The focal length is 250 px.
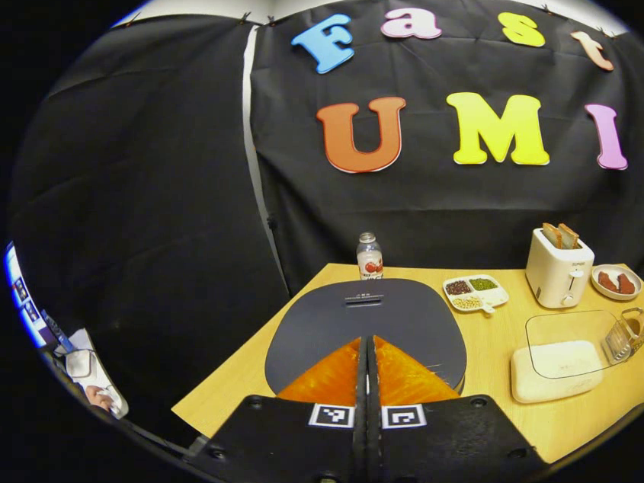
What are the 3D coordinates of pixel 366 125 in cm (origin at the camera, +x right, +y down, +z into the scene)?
(12.8, -42.9, 70.0)

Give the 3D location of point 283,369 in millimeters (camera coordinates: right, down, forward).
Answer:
(-43, 136, 202)

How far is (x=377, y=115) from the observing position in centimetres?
67.3

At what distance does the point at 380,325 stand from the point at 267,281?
2.727ft

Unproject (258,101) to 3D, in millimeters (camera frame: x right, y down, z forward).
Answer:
(-289, -615, 802)

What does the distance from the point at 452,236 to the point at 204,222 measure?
85.3 cm

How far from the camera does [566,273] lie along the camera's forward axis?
30.2cm

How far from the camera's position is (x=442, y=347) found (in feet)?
0.61

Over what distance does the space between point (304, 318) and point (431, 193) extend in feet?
2.03

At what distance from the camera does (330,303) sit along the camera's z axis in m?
0.30

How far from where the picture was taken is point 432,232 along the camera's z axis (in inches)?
28.98

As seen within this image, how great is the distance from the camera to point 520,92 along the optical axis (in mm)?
429

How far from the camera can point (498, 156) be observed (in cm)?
55.8

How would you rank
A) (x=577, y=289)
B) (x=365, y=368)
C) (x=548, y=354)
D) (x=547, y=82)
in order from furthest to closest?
(x=547, y=82), (x=577, y=289), (x=548, y=354), (x=365, y=368)

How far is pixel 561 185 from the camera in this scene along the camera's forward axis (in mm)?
462

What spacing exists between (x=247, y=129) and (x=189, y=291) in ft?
2.35

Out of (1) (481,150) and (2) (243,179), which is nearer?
(1) (481,150)

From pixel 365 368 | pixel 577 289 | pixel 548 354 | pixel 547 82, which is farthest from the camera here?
pixel 547 82

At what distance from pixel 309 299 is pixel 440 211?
582 mm

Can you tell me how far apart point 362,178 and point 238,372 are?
710 mm

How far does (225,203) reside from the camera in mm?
844

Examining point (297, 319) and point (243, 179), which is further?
point (243, 179)

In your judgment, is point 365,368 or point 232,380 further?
point 232,380
